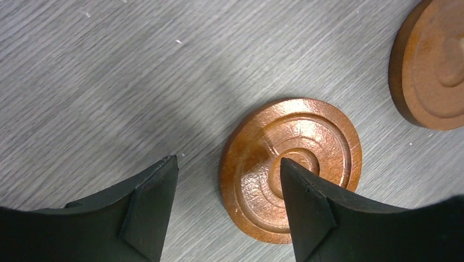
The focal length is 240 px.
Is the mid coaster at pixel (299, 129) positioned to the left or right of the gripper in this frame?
right
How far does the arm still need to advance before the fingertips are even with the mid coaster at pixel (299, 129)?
roughly 23 mm
